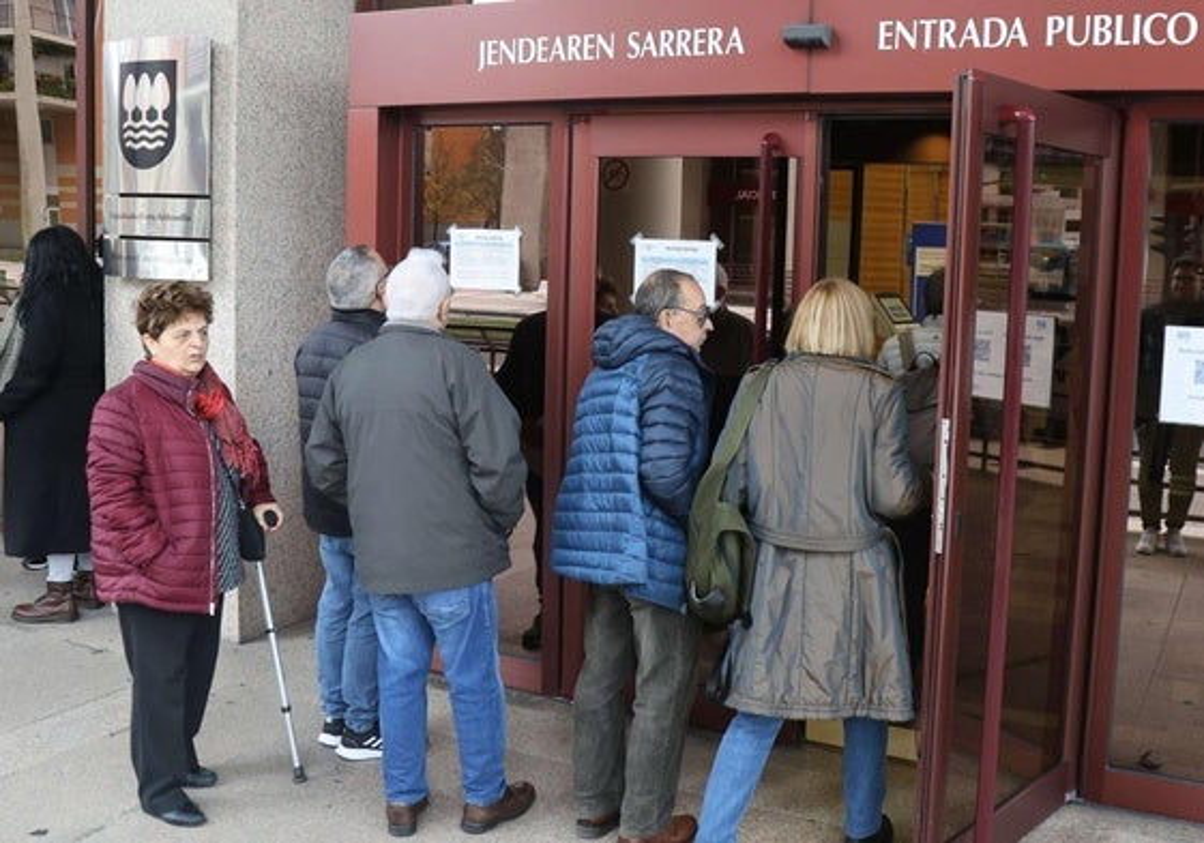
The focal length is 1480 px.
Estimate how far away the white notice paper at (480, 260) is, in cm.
546.9
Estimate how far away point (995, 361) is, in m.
4.05
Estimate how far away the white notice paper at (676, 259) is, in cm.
500.8
